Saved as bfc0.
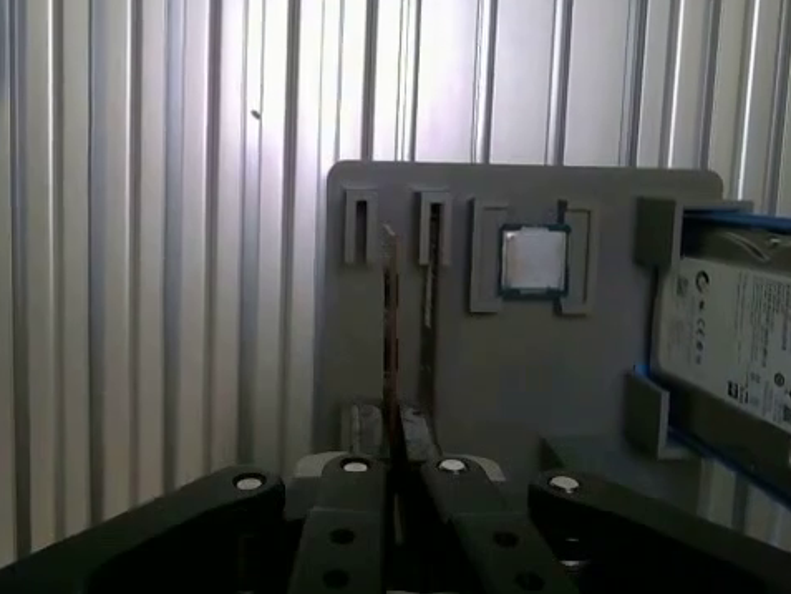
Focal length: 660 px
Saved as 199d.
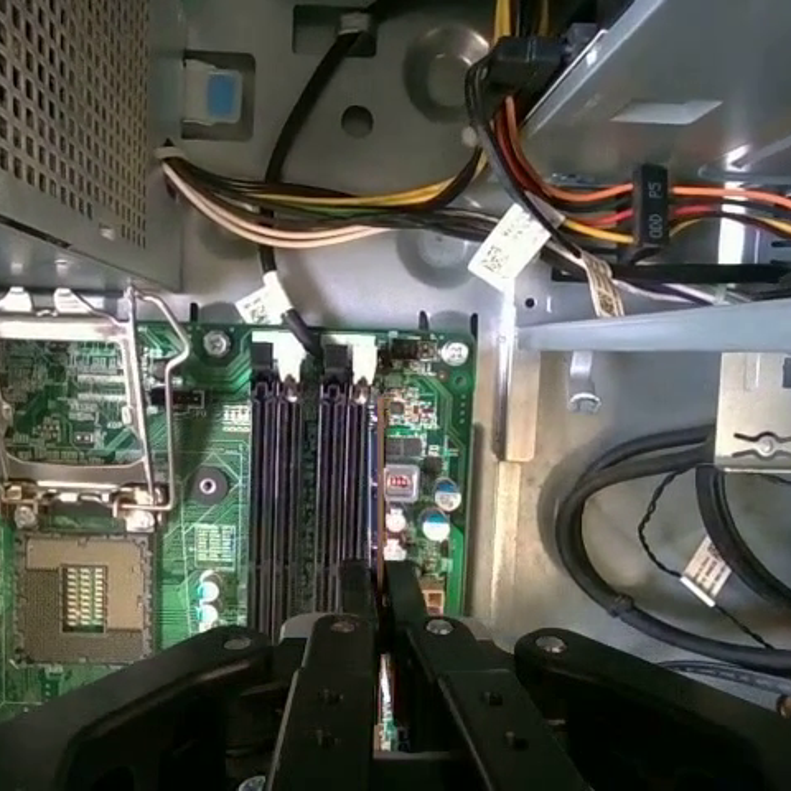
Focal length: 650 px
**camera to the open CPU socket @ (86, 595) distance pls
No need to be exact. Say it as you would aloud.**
eight inches

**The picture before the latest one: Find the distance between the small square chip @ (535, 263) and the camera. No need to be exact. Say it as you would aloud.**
thirteen inches

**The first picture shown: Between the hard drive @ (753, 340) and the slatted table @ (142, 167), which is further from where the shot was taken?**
the slatted table

